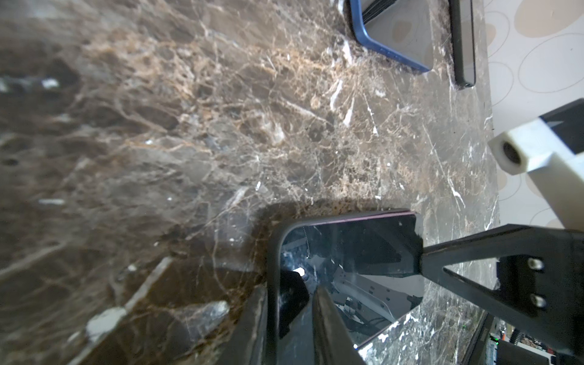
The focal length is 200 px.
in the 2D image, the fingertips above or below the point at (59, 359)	Above.
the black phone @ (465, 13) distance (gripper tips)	44.0 cm.
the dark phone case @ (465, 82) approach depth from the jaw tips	26.9 cm.
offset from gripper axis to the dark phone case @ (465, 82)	26.7 cm right / 7.6 cm up.
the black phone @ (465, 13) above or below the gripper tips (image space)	Above.
